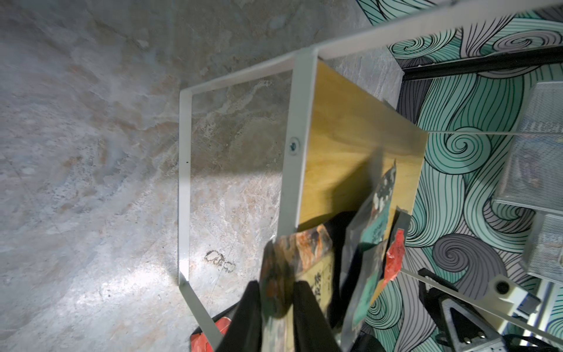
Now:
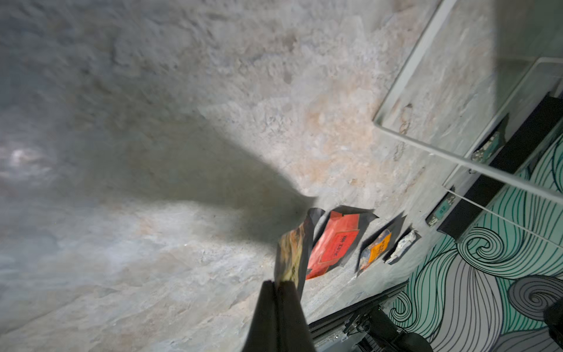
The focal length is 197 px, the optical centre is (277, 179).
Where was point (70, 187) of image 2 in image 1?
out of view
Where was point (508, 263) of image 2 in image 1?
[425, 234]
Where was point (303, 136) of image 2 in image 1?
[119, 338]
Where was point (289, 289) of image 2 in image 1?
on the gripper
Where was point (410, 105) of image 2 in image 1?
[209, 252]
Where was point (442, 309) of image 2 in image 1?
[400, 290]
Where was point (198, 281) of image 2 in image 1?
out of view
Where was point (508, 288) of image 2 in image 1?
[432, 254]
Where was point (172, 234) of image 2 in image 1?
out of view
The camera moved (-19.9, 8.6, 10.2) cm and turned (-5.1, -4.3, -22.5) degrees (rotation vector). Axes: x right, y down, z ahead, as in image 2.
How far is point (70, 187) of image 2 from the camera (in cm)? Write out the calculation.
Same point in image 1: out of view, so can't triangulate
Depth by eye ~ 7.1 cm
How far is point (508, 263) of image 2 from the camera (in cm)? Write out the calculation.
Same point in image 1: (425, 234)
Lens distortion: small
Without the rotation = (425, 234) rotated by (5.1, 4.3, 22.5) degrees = (413, 274)
Disparity in x = 413 - 508 = -95 px
Pixels from centre = 413 - 277 = 136 px
Depth = (focal length * move right - pixels from centre * move ahead) / disparity = (197 * (-19.9) - 136 * 10.2) / (-95) = (-3920.3 - 1387.2) / (-95) = -5307.5 / (-95) = 55.9 cm
